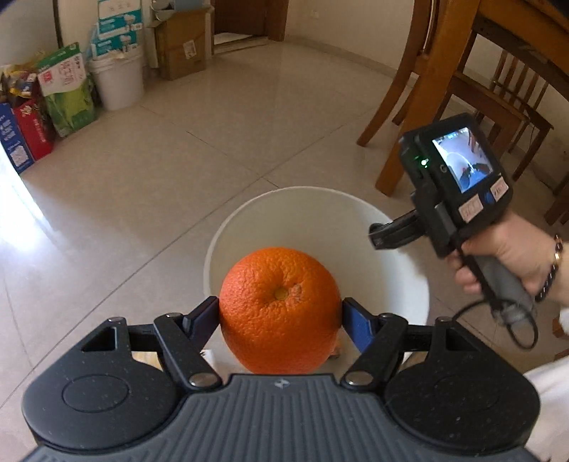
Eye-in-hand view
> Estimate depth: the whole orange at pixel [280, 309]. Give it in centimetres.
11.3
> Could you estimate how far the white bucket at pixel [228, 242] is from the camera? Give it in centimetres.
28.2
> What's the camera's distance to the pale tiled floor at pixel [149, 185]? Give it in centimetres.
65.8
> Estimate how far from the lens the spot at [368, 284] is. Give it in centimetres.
36.4
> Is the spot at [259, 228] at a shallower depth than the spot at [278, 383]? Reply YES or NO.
NO
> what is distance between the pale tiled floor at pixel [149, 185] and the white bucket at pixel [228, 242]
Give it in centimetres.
51.1
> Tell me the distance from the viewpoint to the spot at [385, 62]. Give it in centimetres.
143.7
